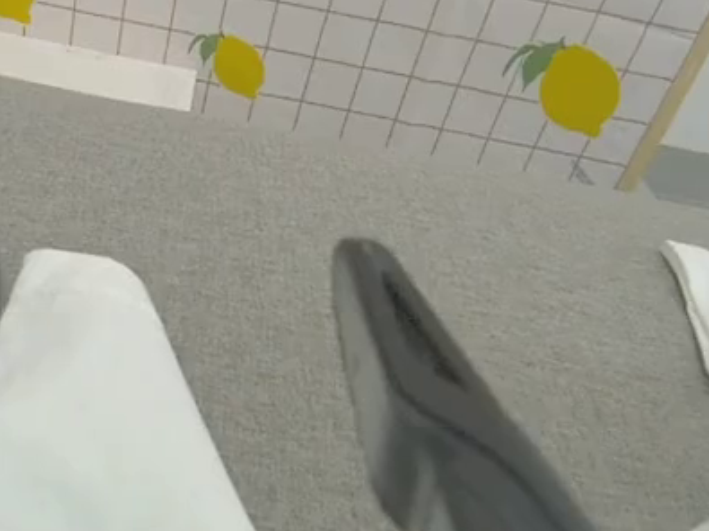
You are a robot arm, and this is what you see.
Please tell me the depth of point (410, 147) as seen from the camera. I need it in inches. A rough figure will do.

The photo places point (410, 147) at a depth of 38 inches.

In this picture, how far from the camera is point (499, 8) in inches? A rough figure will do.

Looking through the camera, point (499, 8) is about 35 inches away.

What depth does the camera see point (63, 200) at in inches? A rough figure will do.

From the viewpoint of this photo, point (63, 200) is 12 inches away.

